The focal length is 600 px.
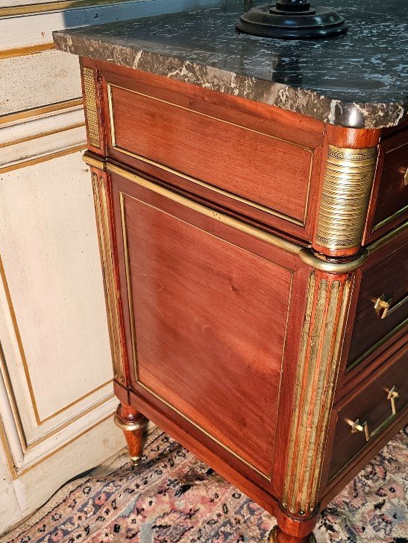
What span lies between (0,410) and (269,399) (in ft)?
2.32

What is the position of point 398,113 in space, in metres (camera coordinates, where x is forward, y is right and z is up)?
(0.82, 0.27, 0.21)

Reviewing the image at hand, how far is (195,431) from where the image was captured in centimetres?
147

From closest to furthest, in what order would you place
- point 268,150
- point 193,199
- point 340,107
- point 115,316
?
point 340,107
point 268,150
point 193,199
point 115,316

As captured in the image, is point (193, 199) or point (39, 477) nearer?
point (193, 199)

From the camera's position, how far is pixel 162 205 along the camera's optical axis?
4.11 feet

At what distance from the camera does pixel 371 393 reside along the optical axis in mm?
1298

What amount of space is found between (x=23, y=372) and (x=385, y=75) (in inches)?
43.4

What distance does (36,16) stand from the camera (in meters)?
1.27

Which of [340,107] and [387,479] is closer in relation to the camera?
[340,107]

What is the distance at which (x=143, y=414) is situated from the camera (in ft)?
5.46

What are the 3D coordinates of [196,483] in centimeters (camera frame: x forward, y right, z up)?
(175, -2, -64)

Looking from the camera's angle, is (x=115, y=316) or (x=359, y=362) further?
(x=115, y=316)

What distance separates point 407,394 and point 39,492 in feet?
3.46

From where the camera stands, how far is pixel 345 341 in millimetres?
1089

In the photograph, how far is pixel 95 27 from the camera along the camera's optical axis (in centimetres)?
129

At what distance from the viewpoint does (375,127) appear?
825 millimetres

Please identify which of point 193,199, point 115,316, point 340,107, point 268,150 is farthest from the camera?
point 115,316

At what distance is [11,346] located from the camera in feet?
4.85

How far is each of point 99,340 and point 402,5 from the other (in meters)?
1.19

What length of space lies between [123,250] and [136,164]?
9.5 inches

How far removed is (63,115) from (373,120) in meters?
0.82

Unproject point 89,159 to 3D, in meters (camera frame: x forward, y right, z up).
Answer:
(1.37, -0.26, 0.25)
